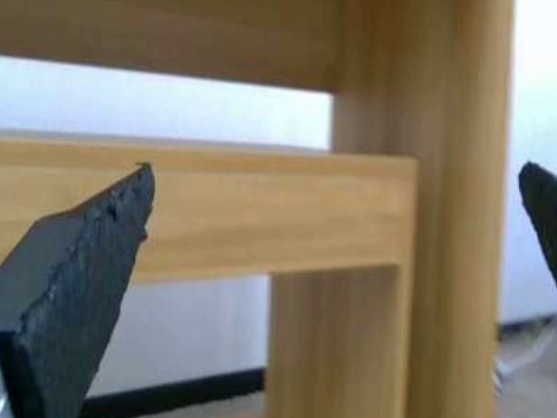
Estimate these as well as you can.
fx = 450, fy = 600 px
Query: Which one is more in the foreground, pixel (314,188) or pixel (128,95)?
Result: pixel (314,188)
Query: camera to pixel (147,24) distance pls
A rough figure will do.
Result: 0.71 m
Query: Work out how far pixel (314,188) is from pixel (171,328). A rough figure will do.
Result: 0.75 m
